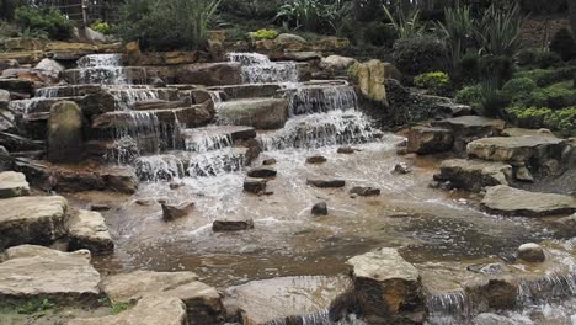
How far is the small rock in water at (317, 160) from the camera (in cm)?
962.5
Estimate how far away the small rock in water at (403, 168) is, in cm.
918.0
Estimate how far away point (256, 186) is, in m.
8.148
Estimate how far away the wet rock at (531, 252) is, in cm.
547.1
